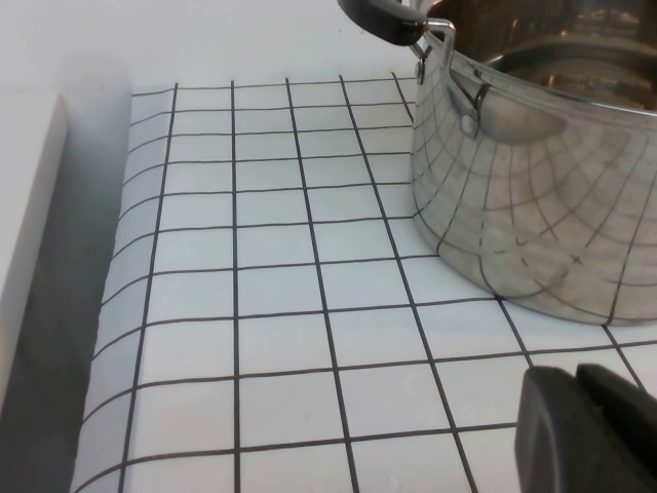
How far from the camera would you say the surface at (137,128) is? [m] Format: JSON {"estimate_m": 0.512}
What's the range from the camera to the surface at (480,270)? [m] Format: JSON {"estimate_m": 0.346}
distance from camera to the surface at (438,102)? [m] Format: JSON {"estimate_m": 0.321}
